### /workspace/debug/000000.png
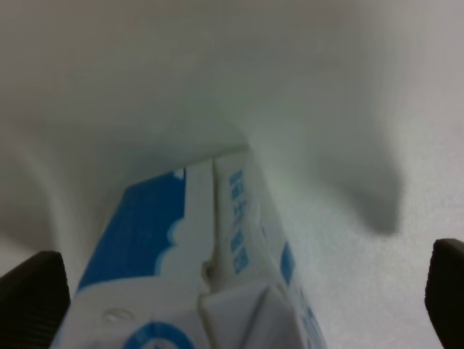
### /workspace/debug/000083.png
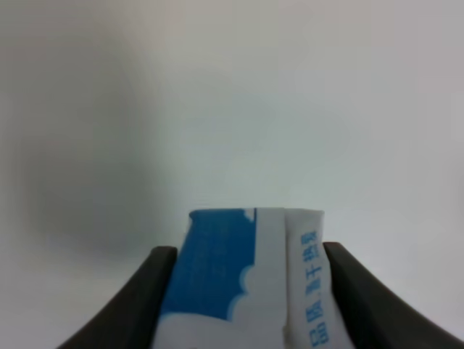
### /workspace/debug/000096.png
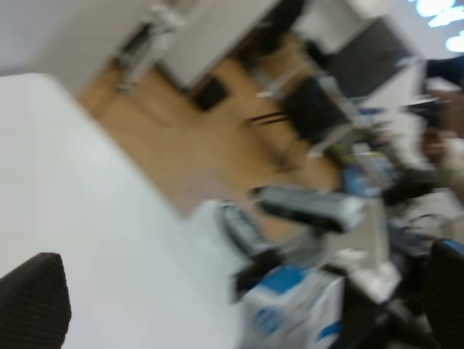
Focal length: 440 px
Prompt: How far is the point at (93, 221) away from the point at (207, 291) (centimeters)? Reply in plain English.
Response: From the point at (93, 221) to the point at (207, 291) it is 24 centimeters.

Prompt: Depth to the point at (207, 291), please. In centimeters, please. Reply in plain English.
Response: The depth at the point at (207, 291) is 78 centimeters.

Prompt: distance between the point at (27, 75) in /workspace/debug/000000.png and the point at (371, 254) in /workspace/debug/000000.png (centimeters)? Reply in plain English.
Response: Between the point at (27, 75) in /workspace/debug/000000.png and the point at (371, 254) in /workspace/debug/000000.png, the distance is 11 centimeters.

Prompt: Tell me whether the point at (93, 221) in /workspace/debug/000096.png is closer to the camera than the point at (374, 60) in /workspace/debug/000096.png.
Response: Yes.

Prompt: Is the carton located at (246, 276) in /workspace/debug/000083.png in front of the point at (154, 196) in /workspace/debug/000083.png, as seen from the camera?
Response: Yes.

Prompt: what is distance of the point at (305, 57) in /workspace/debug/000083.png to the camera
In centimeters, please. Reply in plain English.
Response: The distance from the camera to the point at (305, 57) in /workspace/debug/000083.png is 21 centimeters.

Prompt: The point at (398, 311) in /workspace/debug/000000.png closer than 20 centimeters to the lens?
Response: Yes.

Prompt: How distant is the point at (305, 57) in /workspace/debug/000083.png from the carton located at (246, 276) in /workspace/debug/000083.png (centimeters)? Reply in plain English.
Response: Taking depth into account, the carton located at (246, 276) in /workspace/debug/000083.png and the point at (305, 57) in /workspace/debug/000083.png are 15 centimeters apart.

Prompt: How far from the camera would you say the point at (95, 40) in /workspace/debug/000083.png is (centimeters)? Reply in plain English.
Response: The distance between the camera and the point at (95, 40) in /workspace/debug/000083.png comes out to 19 centimeters.

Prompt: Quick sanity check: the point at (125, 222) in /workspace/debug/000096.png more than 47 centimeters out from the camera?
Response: Yes.

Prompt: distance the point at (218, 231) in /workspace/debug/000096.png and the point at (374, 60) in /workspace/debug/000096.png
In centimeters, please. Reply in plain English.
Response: As the crow flies, the point at (218, 231) in /workspace/debug/000096.png to the point at (374, 60) in /workspace/debug/000096.png is 285 centimeters.

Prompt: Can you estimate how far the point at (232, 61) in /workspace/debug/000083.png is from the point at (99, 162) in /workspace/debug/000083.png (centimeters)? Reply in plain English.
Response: A straight line from the point at (99, 162) in /workspace/debug/000083.png to the point at (232, 61) in /workspace/debug/000083.png would be 8 centimeters long.

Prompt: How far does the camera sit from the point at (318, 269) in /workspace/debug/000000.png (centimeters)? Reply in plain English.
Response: In camera coordinates, the point at (318, 269) in /workspace/debug/000000.png has a depth of 14 centimeters.

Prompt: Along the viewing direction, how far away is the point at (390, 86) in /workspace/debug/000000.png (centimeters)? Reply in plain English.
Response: The distance from the camera to the point at (390, 86) in /workspace/debug/000000.png is 12 centimeters.

